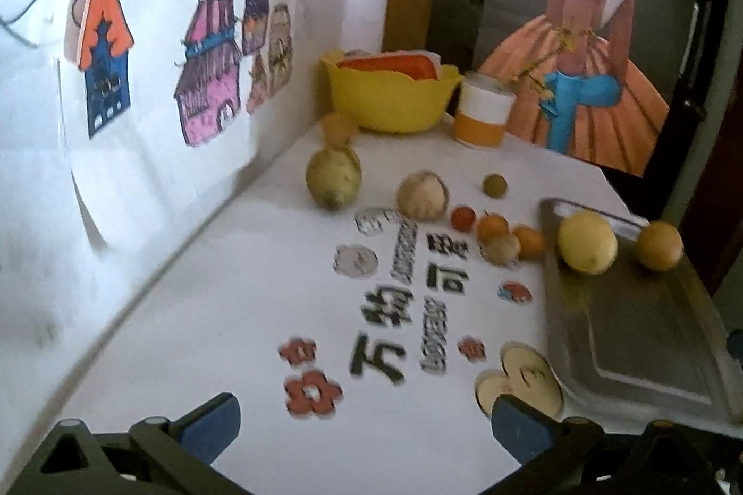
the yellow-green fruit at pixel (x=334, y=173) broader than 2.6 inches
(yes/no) No
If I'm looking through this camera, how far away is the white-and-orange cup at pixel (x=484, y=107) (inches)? The camera is 19.5 inches from the white-and-orange cup at pixel (x=484, y=107).
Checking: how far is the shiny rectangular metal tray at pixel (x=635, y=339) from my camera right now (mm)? It's about 268 millimetres away.
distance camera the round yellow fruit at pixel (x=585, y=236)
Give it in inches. I'd say 12.0 inches.
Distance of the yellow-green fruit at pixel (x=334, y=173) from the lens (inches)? The depth is 13.0 inches.
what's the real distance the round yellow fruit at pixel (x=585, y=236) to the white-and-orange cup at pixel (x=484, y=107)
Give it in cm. Around 29.2 centimetres, point to point.
